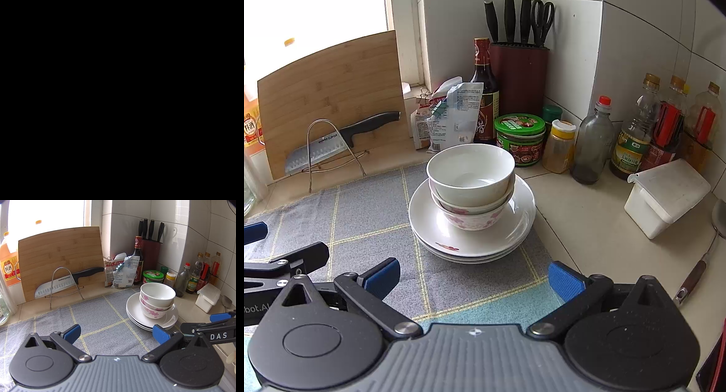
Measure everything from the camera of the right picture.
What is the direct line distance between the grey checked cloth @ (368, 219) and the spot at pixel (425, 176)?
Around 14.1 centimeters.
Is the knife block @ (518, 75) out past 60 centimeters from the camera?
no
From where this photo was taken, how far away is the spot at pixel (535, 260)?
That's 31.0 centimeters.
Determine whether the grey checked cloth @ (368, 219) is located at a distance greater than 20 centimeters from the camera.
yes
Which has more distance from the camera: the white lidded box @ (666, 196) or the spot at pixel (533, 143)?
It's the spot at pixel (533, 143).
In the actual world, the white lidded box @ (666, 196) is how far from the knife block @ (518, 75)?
~37.1 centimeters
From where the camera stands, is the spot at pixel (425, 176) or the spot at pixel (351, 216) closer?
Closer: the spot at pixel (351, 216)
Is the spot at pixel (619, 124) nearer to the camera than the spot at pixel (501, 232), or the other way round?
The spot at pixel (501, 232) sits closer.
